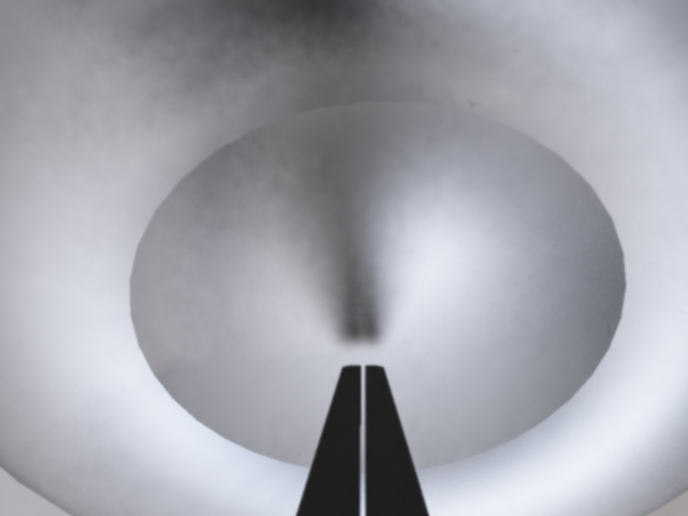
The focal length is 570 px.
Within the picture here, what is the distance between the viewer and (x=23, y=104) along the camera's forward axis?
104 millimetres

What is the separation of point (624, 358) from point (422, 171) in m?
0.08

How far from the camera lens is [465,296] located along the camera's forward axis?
0.14m

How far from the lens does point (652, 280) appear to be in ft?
0.45

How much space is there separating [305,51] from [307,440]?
4.68 inches

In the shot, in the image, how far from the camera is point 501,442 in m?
0.18

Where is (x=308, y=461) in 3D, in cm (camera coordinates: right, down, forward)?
(-1.1, 6.4, 18.4)

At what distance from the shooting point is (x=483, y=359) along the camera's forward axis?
0.513 ft

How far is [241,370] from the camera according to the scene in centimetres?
15.9

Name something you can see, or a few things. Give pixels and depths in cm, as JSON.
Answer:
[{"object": "plate", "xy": [368, 208], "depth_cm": 12.7}]

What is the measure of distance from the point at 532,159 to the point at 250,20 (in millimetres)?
63

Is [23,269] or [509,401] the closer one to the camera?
[23,269]

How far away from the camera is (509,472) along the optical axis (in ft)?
0.60

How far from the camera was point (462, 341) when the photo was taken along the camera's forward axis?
0.500 ft

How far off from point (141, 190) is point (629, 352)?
12.9cm

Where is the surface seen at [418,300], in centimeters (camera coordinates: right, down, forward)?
(1.9, 1.1, 14.4)
